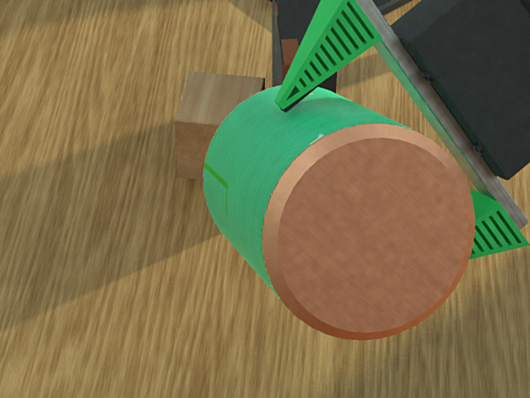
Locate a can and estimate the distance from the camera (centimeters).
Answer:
[340, 211], 42.9 centimeters

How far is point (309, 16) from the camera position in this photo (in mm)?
660

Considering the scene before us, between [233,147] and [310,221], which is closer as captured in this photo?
[310,221]

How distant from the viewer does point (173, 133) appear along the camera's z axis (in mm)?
720

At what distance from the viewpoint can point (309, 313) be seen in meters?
0.434

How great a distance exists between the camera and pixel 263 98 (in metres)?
0.510

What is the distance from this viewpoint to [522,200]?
68.2 cm

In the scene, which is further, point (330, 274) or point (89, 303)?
point (89, 303)

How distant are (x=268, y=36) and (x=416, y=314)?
14.43 inches

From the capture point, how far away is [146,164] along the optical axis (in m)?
0.702

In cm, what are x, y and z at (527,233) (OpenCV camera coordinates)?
(13.3, 1.7, 66.5)

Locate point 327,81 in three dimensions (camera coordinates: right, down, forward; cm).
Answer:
(3.0, -5.7, 64.2)

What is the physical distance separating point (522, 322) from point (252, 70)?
22.9 cm

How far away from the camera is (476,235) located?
0.492m

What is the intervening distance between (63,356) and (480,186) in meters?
0.221

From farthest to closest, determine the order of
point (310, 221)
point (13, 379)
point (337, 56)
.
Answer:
point (13, 379)
point (337, 56)
point (310, 221)

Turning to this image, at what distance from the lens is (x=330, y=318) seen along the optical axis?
0.436 meters
